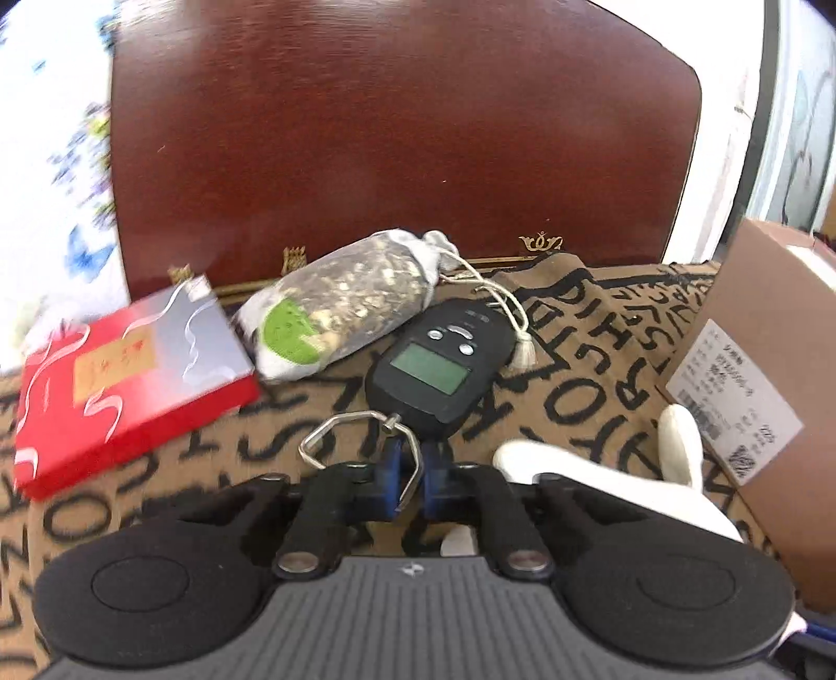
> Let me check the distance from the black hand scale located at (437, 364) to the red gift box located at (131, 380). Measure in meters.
0.144
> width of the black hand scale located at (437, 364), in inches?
1.8
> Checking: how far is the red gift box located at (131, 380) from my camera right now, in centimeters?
14.8
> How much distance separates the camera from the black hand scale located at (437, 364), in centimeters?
16.9
